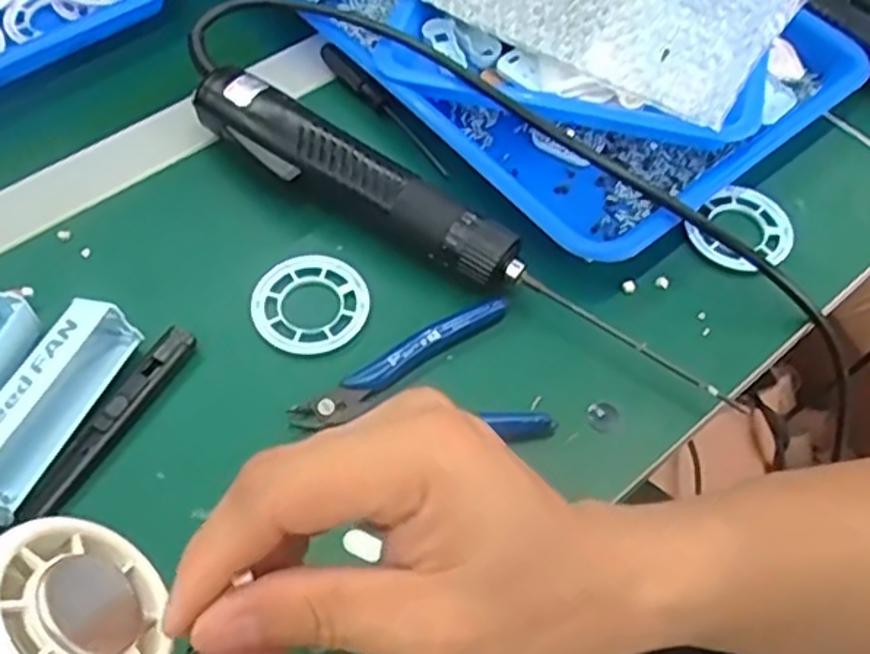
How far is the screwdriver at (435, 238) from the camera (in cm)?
41.5
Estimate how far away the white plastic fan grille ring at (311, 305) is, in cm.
41.1
